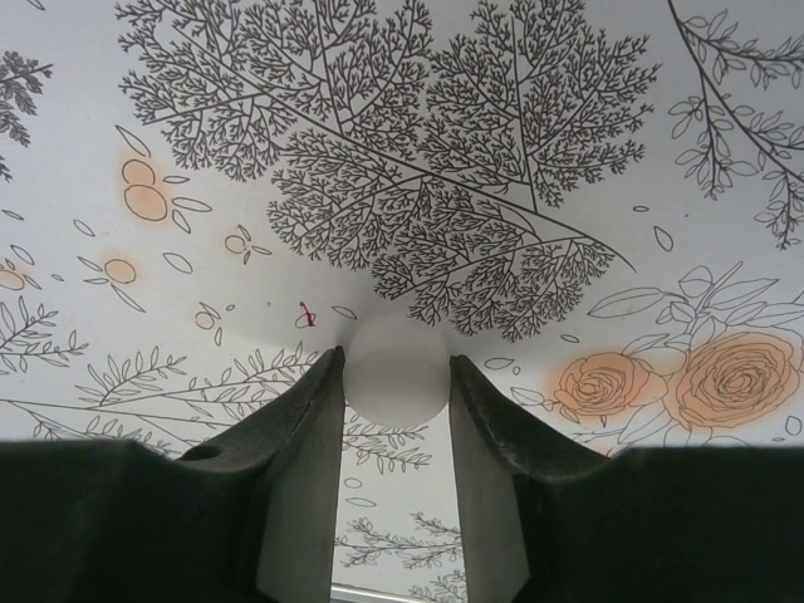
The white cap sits 14 centimetres from the camera.
